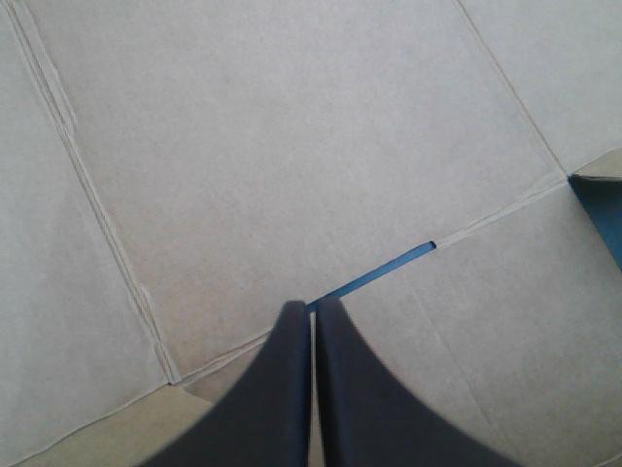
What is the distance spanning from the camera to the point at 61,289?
0.630 ft

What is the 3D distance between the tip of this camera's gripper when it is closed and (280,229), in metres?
0.08

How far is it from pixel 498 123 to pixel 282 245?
0.341 ft

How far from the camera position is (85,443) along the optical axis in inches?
7.09

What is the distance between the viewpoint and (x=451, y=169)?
7.89 inches

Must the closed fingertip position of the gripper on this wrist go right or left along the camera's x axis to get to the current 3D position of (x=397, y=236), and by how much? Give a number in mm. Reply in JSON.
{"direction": "right", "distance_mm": 35}

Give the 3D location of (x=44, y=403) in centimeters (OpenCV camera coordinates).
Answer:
(-10.1, 7.5, 18.7)

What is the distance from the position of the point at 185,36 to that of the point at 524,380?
19.7cm

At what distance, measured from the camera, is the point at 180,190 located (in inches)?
7.79

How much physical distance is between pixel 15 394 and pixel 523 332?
19.9cm

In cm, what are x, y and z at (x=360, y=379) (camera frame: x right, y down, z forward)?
(0.9, 2.8, 8.0)

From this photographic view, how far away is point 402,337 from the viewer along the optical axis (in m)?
0.19

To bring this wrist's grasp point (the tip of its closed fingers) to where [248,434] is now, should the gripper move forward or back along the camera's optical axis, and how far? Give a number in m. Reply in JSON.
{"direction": "back", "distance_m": 0.055}

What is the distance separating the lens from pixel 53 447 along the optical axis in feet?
0.61

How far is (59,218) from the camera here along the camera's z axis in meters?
0.20

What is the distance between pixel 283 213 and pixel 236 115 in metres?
0.05

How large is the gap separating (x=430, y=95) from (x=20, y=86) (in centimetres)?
17.1

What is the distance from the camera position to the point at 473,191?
19.9 cm

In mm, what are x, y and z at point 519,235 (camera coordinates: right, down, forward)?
(87, 11, 197)

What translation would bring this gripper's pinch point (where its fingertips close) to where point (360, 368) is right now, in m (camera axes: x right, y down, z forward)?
(0.008, -0.004, -0.036)

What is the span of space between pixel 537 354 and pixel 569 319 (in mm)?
19

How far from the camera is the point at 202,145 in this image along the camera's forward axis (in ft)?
0.66
